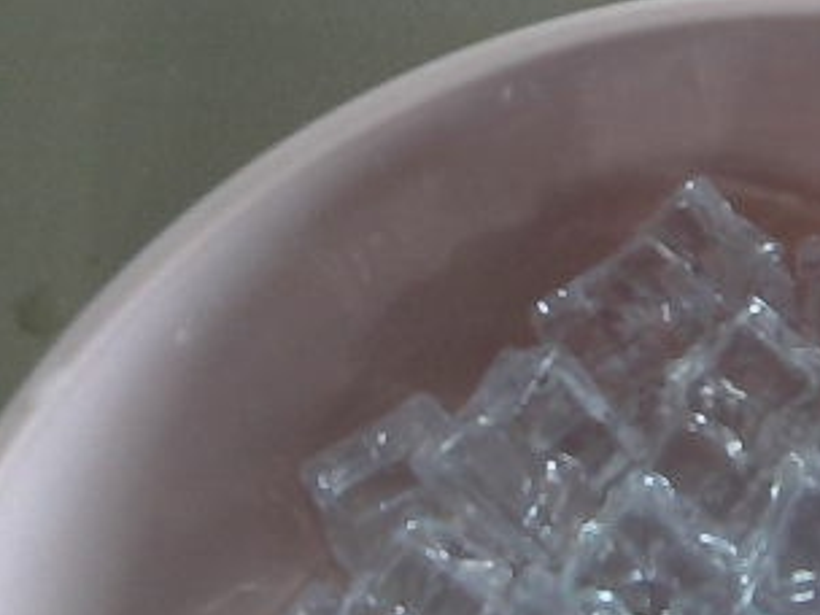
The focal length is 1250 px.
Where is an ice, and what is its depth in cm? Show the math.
Location: (365, 489)
Edge pixels: (358, 431), (411, 516)
Size in the image = sqrt((411 - 358)**2 + (516 - 431)**2) = 100 px
True size ~ 1.6 cm
Depth = focal length * true size / size in the image = 1250 * 1.6 / 100 = 20.0 cm
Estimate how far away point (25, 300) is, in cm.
22.9
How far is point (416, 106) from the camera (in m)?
0.13
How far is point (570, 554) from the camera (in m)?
0.18
